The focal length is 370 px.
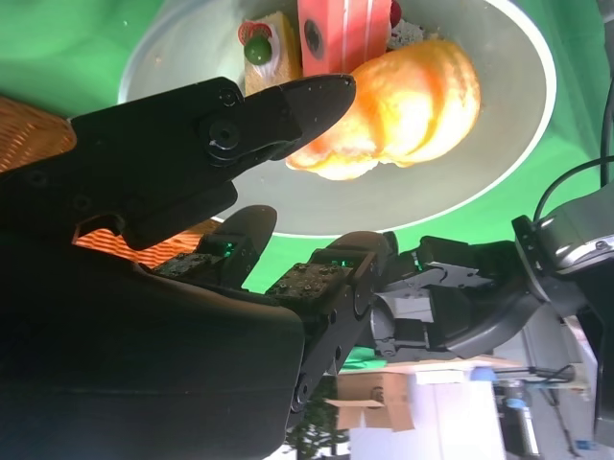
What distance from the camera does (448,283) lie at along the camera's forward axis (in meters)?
0.268

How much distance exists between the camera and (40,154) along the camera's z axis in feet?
0.813

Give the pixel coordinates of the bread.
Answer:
(402, 104)

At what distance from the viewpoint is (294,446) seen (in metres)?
3.730

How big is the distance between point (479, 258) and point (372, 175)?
0.313 feet

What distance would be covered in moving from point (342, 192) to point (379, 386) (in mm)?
1990

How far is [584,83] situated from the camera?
0.897ft

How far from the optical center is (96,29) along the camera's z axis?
0.720 feet

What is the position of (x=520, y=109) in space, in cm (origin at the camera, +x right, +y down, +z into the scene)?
(10.0, -5.7, 17.7)

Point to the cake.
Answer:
(340, 29)

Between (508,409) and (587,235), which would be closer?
(587,235)

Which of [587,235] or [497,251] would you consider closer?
[587,235]

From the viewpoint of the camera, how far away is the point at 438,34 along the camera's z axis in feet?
0.607

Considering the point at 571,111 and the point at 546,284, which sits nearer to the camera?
the point at 546,284

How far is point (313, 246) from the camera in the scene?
0.545 meters

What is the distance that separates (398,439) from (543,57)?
241.4cm

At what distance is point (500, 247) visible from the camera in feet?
0.892

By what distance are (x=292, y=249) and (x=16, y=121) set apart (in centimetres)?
36.5

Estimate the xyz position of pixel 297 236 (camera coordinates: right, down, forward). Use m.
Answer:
(-0.010, 0.005, 0.275)
